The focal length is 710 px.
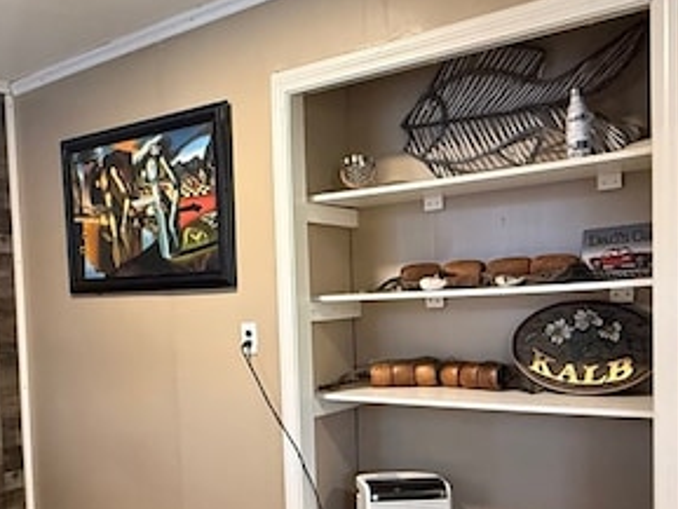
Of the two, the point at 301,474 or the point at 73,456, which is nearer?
the point at 301,474

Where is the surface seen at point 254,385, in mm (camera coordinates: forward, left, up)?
(2994, 370, -567)

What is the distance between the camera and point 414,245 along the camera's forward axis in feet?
10.5

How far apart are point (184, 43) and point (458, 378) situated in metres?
1.88

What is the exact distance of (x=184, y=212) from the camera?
3.19 meters

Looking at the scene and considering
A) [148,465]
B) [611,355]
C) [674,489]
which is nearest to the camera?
[674,489]

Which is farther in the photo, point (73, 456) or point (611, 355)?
point (73, 456)

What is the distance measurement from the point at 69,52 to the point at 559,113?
2273 millimetres

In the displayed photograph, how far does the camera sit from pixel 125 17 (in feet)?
10.3

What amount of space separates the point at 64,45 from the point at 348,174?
1.54m

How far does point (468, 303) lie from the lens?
3085 mm

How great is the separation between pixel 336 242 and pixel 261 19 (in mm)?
980

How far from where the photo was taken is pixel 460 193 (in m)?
3.09

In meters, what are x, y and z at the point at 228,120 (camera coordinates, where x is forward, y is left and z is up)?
(3.08, 0.49, 0.56)

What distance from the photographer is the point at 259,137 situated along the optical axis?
9.87ft

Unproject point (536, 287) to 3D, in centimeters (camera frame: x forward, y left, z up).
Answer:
(254, -64, -12)

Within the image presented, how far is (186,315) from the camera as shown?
126 inches

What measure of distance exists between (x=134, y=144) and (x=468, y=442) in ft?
6.65

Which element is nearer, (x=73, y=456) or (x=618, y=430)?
(x=618, y=430)

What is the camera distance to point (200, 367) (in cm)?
316

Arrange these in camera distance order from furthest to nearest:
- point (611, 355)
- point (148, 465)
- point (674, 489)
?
point (148, 465), point (611, 355), point (674, 489)

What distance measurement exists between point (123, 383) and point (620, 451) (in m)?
2.21

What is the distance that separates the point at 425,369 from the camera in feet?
9.74
